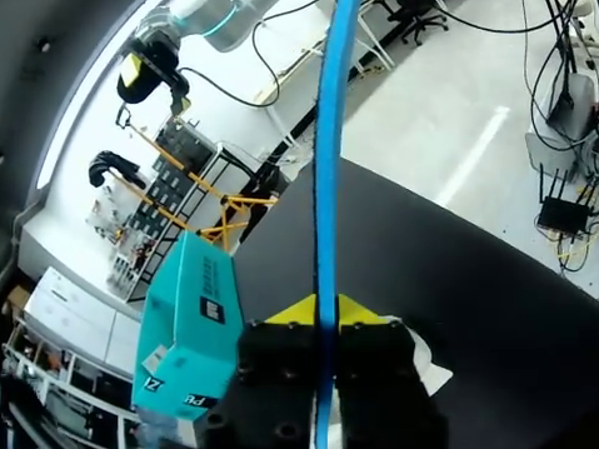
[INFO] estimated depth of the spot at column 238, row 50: 242 centimetres
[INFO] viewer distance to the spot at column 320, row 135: 8 centimetres
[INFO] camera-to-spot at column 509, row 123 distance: 102 centimetres
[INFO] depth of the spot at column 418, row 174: 142 centimetres
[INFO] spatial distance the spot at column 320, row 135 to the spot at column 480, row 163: 138 centimetres
